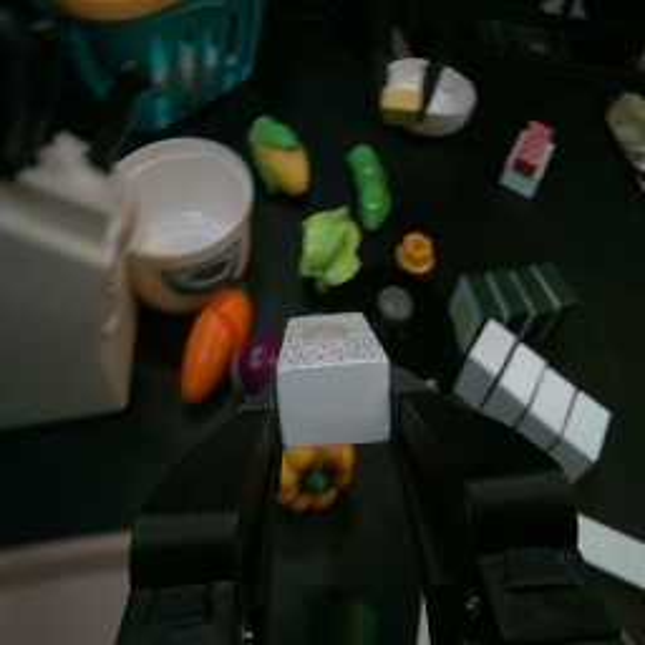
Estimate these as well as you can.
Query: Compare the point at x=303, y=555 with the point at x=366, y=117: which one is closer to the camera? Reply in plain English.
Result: It's the point at x=303, y=555.
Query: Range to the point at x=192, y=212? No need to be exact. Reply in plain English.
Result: It's roughly 37 centimeters from the lens.
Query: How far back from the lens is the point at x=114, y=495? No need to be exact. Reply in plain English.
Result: Estimated at 26 centimeters.
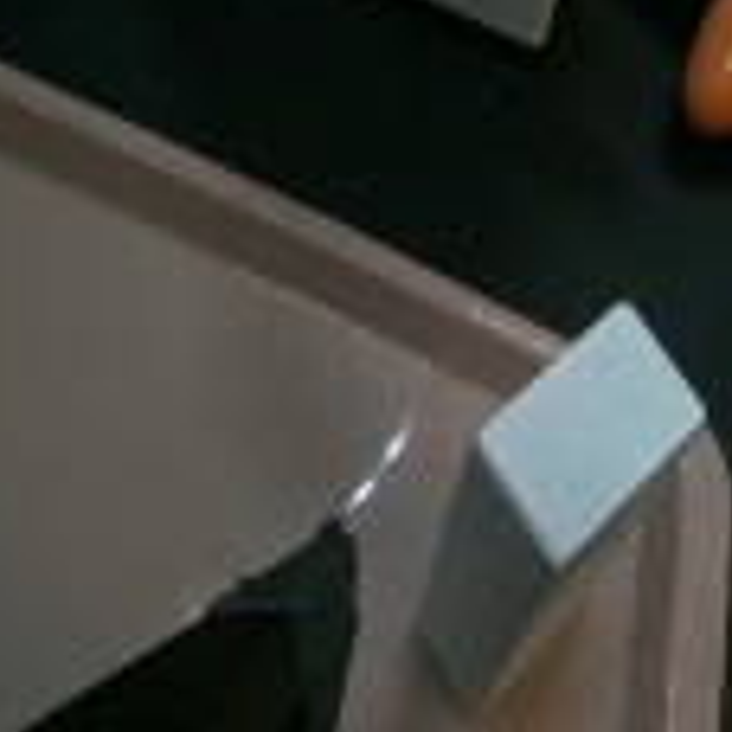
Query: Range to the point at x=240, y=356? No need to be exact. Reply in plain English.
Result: It's roughly 25 centimeters from the lens.
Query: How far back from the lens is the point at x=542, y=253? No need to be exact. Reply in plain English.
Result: Estimated at 27 centimeters.
